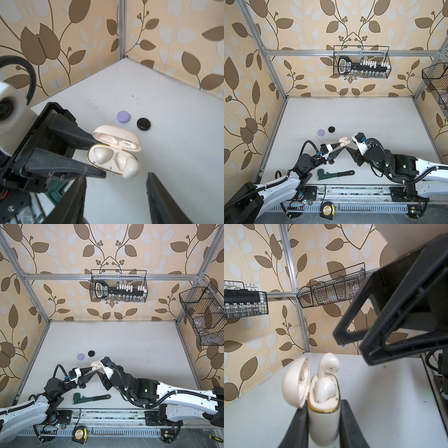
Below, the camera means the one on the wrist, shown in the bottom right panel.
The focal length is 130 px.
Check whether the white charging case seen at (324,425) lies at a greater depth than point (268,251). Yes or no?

no

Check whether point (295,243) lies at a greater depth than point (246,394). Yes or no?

yes

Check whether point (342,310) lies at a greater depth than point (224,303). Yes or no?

yes

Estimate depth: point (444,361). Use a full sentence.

The camera is separated from point (444,361) by 13.2 inches.

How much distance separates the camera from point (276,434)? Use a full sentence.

The z-distance from the camera to point (276,434) is 13.2 inches.

